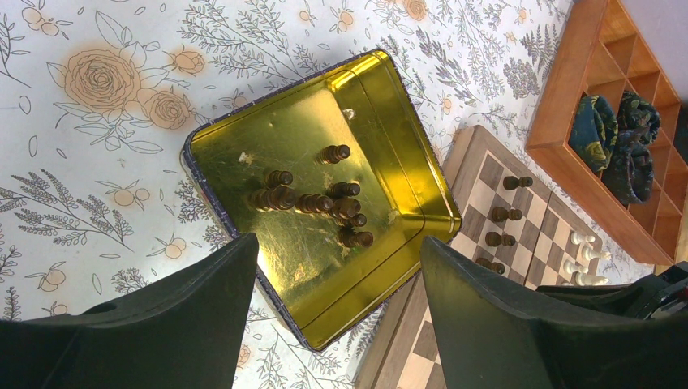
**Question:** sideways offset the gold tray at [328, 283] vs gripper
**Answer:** Left: 0.013 meters.

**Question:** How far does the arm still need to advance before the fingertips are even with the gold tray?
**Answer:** 0.051 meters.

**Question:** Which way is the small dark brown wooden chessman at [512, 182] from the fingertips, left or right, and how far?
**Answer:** Right: 0.181 meters.

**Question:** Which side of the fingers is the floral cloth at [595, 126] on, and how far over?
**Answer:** Right: 0.301 meters.

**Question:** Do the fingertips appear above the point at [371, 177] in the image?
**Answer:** No.

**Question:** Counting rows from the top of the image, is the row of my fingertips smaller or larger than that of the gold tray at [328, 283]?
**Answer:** Smaller.

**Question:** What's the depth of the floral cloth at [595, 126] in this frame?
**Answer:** 0.412 meters.

